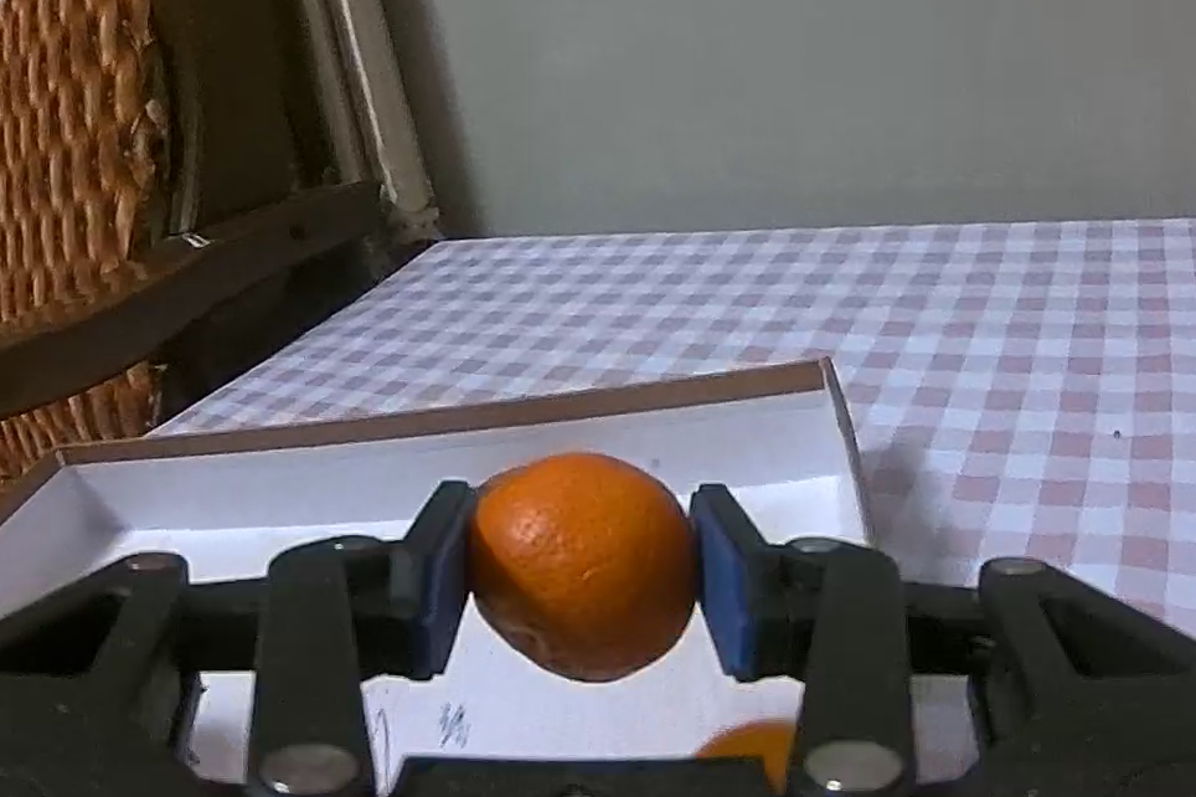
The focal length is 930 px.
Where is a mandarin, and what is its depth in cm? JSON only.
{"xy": [583, 564], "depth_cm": 11.9}
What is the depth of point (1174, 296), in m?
0.358
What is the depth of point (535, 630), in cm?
12.0
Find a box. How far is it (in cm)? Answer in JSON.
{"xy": [838, 422], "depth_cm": 25.9}
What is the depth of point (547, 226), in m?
0.730
